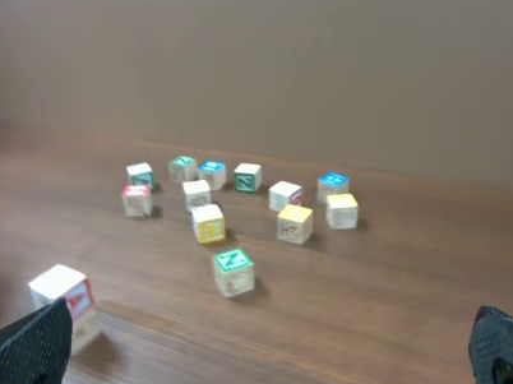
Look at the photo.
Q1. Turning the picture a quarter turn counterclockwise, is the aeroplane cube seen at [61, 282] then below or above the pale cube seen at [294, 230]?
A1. below

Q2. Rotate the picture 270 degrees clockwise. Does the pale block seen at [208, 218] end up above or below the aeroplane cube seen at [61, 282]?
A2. above

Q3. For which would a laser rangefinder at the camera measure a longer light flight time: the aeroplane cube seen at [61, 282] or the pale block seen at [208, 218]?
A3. the pale block

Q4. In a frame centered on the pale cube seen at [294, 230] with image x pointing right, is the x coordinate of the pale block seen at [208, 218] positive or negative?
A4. negative

